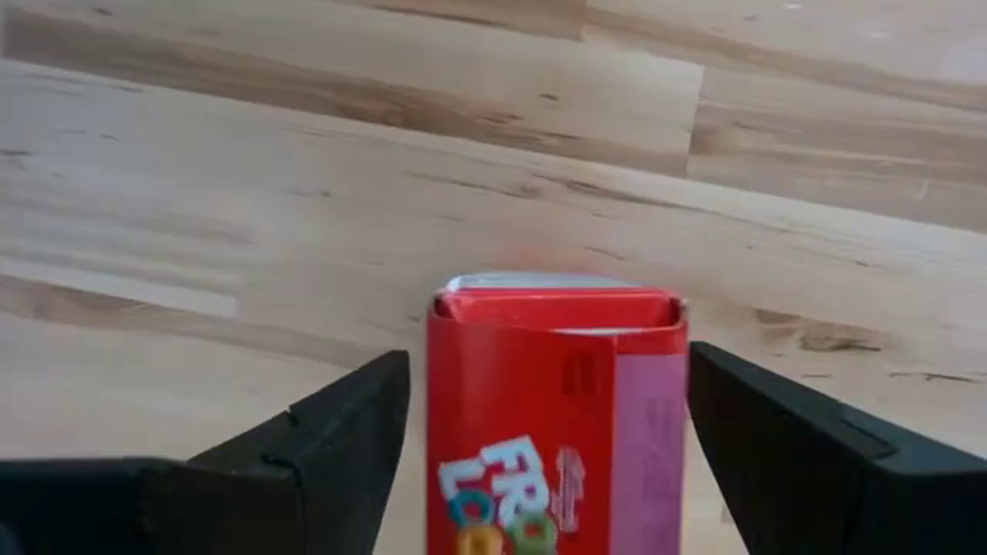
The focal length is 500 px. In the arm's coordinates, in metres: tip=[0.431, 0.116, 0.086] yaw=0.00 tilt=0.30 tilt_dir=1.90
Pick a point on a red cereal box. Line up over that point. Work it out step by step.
Red cereal box: pixel (557, 346)
Going straight down, the gripper lands at: (550, 363)
Gap right in the picture ~ 0.001 m
Gap up in the picture ~ 0.009 m
Picture right, in the arm's axes = (cos(yaw), sin(yaw)) = (cos(0.00), sin(0.00)) = (1.000, 0.000)
Picture up, in the arm's axes = (-sin(yaw), cos(yaw)) = (0.000, 1.000)
Move = gap right * picture right + gap up * picture up = 0.001 * (1.000, 0.000) + 0.009 * (0.000, 1.000) = (0.001, 0.009) m
Goal = tip + move = (0.431, 0.116) + (0.001, 0.009) = (0.432, 0.125) m
Length of the move = sqrt(0.001**2 + 0.009**2) = 0.009 m
Lined up before moving (within 0.02 m)? 0.009 < 0.02, so yes
